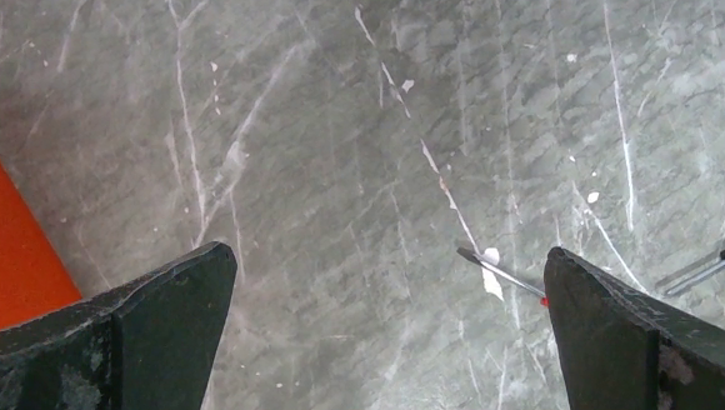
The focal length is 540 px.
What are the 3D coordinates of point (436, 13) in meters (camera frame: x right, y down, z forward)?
(0.051, -0.129, 0.358)

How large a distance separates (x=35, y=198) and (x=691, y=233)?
427 millimetres

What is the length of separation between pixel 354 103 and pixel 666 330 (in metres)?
0.29

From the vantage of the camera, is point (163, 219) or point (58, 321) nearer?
point (58, 321)

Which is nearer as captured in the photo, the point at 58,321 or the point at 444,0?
the point at 58,321

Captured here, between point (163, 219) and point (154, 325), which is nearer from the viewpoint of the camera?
point (154, 325)

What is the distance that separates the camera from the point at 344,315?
347 millimetres

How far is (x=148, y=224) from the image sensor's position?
0.36 m

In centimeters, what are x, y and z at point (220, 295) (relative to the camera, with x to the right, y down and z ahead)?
(-3.7, 2.4, 14.6)

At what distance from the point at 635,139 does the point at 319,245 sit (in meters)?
0.22

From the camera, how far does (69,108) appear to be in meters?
0.37

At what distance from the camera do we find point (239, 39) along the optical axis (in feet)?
1.20

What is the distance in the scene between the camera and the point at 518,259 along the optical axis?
342mm

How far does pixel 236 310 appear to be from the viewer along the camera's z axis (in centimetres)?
35.1

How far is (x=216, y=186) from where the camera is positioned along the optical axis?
0.36 m

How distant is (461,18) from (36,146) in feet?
0.96

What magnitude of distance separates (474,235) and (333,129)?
4.53 inches

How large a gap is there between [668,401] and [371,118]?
0.966 ft

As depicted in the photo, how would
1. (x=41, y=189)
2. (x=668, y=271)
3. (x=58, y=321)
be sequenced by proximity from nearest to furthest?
(x=58, y=321) < (x=668, y=271) < (x=41, y=189)

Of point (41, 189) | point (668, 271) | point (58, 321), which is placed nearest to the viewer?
point (58, 321)

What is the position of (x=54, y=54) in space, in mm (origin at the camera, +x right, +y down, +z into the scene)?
(-203, -100, 371)

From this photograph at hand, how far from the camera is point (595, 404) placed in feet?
0.35

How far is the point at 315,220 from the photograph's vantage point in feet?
1.16
